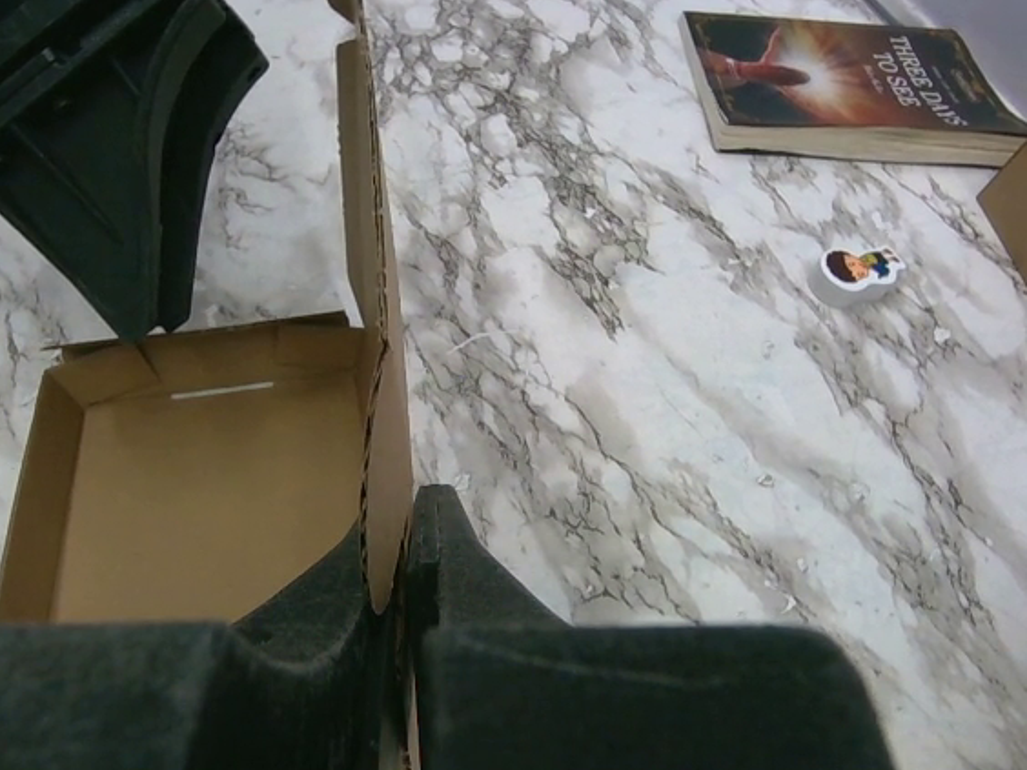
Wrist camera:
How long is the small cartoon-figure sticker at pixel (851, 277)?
Approximately 4.6 cm.
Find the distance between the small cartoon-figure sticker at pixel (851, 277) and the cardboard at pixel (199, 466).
Estimated: 35.1 cm.
